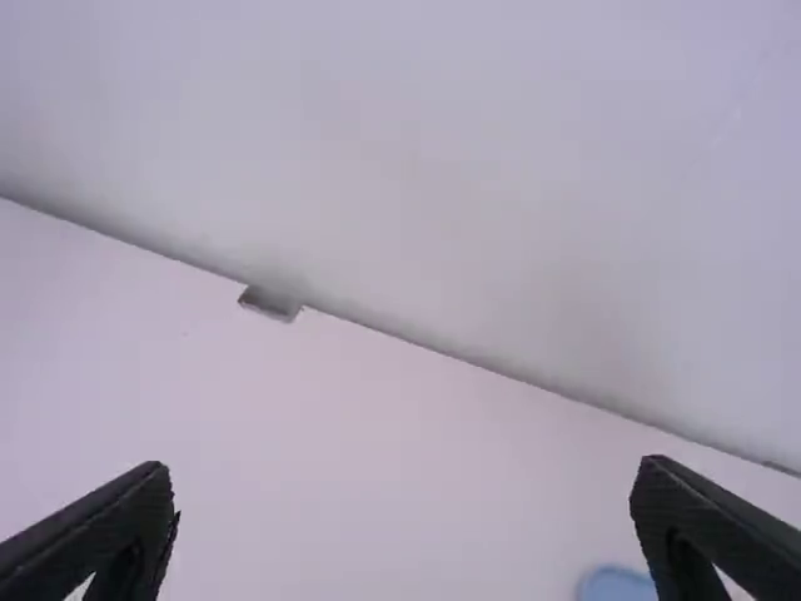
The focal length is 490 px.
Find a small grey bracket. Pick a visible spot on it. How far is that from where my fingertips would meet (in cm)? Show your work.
Where the fingertips would meet: pixel (405, 486), depth ~ 9.5 cm
Small grey bracket: pixel (279, 307), depth ~ 53.9 cm
Forward = object depth - fingertip depth = 53.9 - 9.5 = 44.4 cm
Right of the fingertips ~ -13.5 cm
Down from the fingertips ~ -3.4 cm
Straight-line distance = sqrt(forward**2 + right**2 + down**2) = sqrt(44.4**2 + (-13.5)**2 + (-3.4)**2) = 46.5 cm
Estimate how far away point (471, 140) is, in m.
0.390
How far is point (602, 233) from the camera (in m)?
0.408
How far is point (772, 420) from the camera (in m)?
0.485
